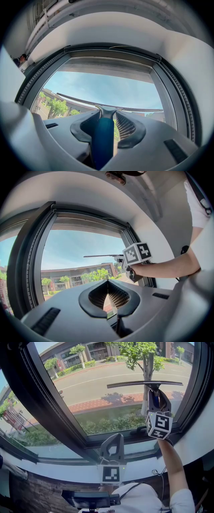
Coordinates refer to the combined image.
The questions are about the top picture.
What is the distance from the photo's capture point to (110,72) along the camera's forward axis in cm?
33.8

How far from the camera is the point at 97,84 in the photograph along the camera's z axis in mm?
301

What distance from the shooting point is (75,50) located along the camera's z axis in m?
0.29

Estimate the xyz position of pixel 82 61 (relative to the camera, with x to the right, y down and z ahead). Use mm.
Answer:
(-237, -223, 407)

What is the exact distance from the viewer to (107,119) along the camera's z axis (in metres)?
0.08

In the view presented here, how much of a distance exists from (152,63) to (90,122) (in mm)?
525

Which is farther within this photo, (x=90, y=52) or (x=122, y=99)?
(x=90, y=52)

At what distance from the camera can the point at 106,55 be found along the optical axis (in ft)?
1.18

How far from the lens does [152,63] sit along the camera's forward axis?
1.023 feet

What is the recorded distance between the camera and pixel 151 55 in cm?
26.4

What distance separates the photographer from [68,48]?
0.30m

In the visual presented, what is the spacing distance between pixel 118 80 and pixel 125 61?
0.646 feet

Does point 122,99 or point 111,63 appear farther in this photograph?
point 111,63

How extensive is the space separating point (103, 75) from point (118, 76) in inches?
3.99

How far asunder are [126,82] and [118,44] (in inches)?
10.74

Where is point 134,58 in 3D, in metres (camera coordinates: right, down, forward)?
(0.200, -0.214, 0.331)

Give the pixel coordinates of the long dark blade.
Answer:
(110,106)
